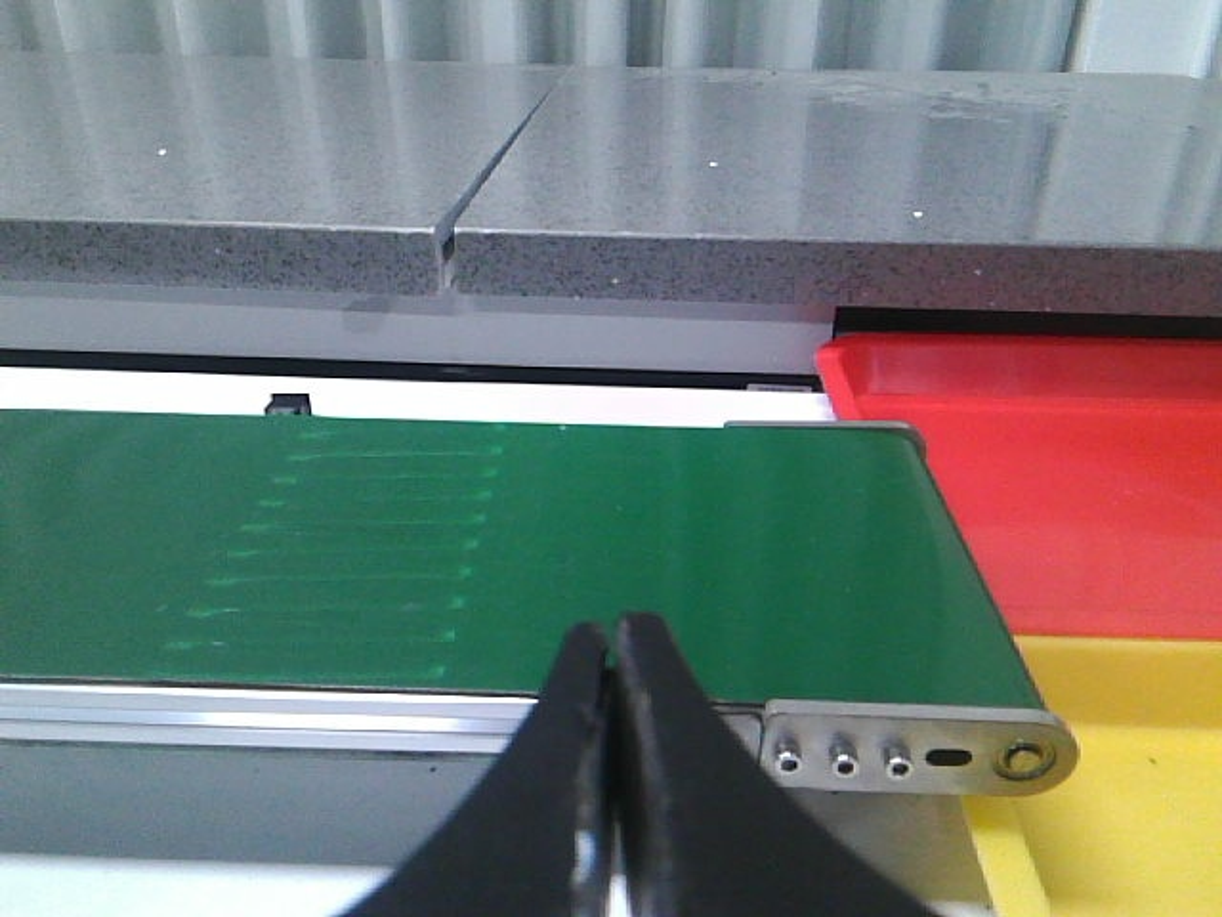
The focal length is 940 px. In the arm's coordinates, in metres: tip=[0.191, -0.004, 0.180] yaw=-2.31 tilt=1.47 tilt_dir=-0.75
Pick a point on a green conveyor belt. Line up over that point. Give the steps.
Green conveyor belt: pixel (180, 549)
Where the gripper would land: below the picture
Gap right in the picture ≈ -0.140 m
Gap up in the picture ≈ 0.169 m
Picture right, in the arm's axes = (cos(yaw), sin(yaw)) = (cos(-2.31), sin(-2.31)) = (-0.674, -0.739)
Picture up, in the arm's axes = (-sin(yaw), cos(yaw)) = (0.739, -0.674)
Move = gap right × picture right + gap up × picture up = -0.140 × (-0.674, -0.739) + 0.169 × (0.739, -0.674) = (0.219, -0.010) m
New position = tip + move = (0.191, -0.004) + (0.219, -0.010) = (0.410, -0.014) m
Distance to move = √(0.219² + (-0.010)²) = 0.219 m
Lined up before moving (within 0.02 m)? 0.219 ≥ 0.02, so no
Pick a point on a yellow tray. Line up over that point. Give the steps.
Yellow tray: pixel (1117, 841)
Where the gripper would land: below the picture
Gap right in the picture ≈ 0.157 m
Gap up in the picture ≈ 0.115 m
Picture right, in the arm's axes = (cos(yaw), sin(yaw)) = (cos(-2.31), sin(-2.31)) = (-0.674, -0.739)
Picture up, in the arm's axes = (-sin(yaw), cos(yaw)) = (0.739, -0.674)
Move = gap right × picture right + gap up × picture up = 0.157 × (-0.674, -0.739) + 0.115 × (0.739, -0.674) = (-0.021, -0.194) m
New position = tip + move = (0.191, -0.004) + (-0.021, -0.194) = (0.170, -0.198) m
Distance to move = √((-0.021)² + (-0.194)²) = 0.195 m
Lined up before moving (within 0.02 m)? 0.195 ≥ 0.02, so no
